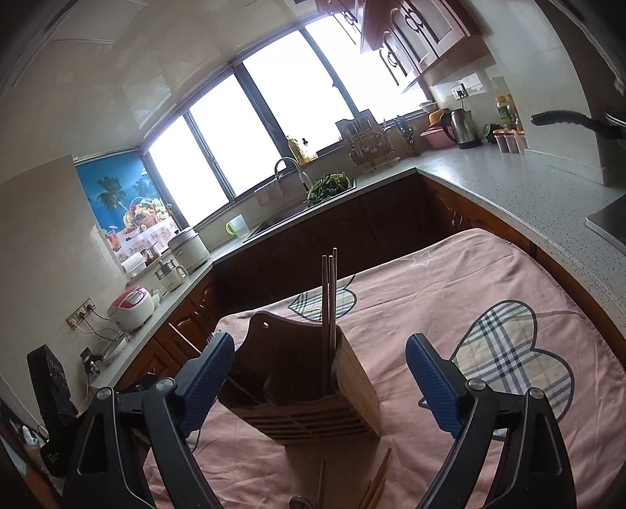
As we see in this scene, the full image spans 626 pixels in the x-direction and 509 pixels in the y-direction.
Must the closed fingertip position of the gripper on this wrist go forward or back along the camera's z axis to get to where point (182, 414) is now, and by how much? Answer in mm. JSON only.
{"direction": "back", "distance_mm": 67}

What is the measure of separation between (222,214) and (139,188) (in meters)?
0.96

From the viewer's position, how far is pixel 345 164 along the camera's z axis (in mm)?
1625

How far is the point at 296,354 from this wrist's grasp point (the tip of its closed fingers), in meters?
0.13

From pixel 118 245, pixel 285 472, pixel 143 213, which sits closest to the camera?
pixel 285 472

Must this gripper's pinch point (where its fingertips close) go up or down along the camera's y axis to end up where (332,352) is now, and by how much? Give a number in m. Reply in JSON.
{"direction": "down", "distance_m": 0.044}

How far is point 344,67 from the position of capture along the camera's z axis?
1.44 meters

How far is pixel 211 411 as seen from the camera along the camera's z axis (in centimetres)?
38.2

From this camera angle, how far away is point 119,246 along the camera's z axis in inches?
57.79

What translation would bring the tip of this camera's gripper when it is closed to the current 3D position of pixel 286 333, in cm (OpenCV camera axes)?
(-3.3, 2.9, 11.1)

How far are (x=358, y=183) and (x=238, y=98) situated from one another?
54.73 inches

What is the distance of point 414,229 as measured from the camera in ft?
4.10

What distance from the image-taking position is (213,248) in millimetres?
2163

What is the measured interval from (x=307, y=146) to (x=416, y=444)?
1884 mm

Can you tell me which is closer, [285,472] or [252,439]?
[285,472]

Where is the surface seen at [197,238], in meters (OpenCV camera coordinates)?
(-0.929, -0.234, 1.688)

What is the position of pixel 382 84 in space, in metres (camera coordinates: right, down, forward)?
(0.517, -1.469, 1.462)

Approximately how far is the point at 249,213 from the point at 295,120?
2.884 ft

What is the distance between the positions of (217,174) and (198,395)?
230.6cm

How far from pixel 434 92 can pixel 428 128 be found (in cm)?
41.9

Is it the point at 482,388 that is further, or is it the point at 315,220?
the point at 315,220

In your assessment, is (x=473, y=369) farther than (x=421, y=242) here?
No

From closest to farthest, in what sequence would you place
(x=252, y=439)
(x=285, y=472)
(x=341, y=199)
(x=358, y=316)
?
(x=285, y=472)
(x=252, y=439)
(x=358, y=316)
(x=341, y=199)

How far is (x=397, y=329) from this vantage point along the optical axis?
371 millimetres

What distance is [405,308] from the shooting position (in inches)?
15.84

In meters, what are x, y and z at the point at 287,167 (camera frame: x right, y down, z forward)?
(-0.232, -0.774, 1.722)

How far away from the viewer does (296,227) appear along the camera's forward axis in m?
1.35
